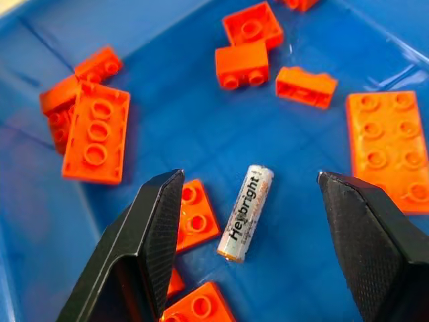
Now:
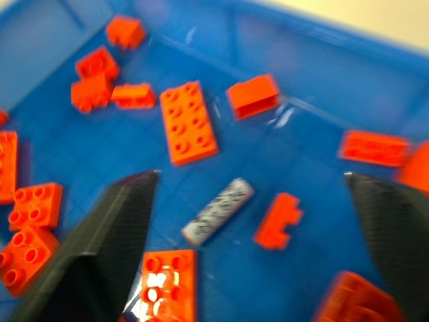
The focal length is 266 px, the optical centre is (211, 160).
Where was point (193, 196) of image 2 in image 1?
hidden
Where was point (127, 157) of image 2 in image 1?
[279, 172]
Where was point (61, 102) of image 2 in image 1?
[191, 64]
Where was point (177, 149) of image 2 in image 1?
hidden
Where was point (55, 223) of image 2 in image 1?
hidden
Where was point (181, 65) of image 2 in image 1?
[379, 55]
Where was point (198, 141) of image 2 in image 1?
[406, 189]
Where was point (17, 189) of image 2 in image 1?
[123, 168]
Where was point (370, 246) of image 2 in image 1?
on the gripper
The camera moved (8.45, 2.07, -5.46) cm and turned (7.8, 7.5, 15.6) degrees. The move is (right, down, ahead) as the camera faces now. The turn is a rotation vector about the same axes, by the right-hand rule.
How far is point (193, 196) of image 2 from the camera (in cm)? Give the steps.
Match in image 1: hidden, so can't triangulate
Depth by eye ≈ 17.3 cm
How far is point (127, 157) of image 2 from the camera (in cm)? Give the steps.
Match in image 1: (279, 172)
Lens distortion: small
Corrected for the turn = (279, 172) rotated by (-7.8, -7.5, -15.6) degrees = (249, 194)
Disparity in x = 249 − 127 = 122 px
Pixels from centre = 249 − 211 = 38 px
Depth = (focal length × move right − pixels from centre × move ahead) ÷ disparity = (266 × 8.45 − 38 × (-5.46)) ÷ 122 = (2247.7 − (-207.48)) ÷ 122 = 2455.18 ÷ 122 = 20.1 cm
